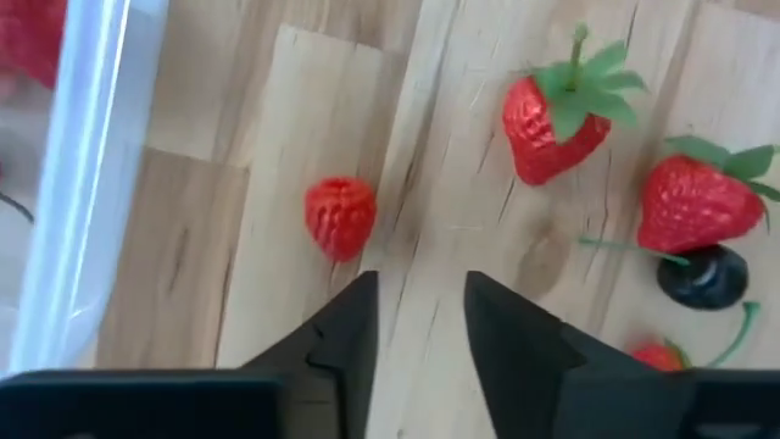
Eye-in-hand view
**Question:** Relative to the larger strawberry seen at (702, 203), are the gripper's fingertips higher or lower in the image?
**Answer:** Lower.

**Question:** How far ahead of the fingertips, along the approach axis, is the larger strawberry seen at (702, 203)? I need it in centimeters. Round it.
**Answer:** 2 cm.

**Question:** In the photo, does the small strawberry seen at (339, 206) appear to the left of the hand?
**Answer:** Yes.

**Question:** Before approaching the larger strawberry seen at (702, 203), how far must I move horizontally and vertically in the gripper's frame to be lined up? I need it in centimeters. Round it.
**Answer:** Right by 8 cm; up by 2 cm.

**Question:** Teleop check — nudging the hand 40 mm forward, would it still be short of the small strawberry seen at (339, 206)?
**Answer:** No.

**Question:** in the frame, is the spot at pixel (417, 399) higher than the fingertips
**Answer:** No.

